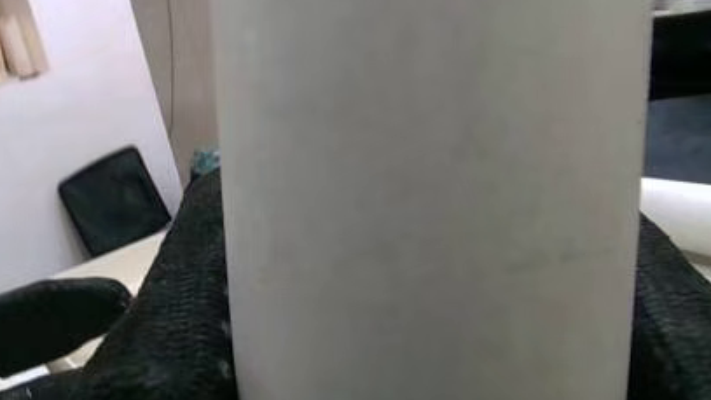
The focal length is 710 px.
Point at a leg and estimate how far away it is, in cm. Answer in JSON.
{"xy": [430, 163], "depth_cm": 5.2}
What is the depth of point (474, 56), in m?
0.052
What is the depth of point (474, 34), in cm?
5.3
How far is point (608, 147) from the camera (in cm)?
5.5
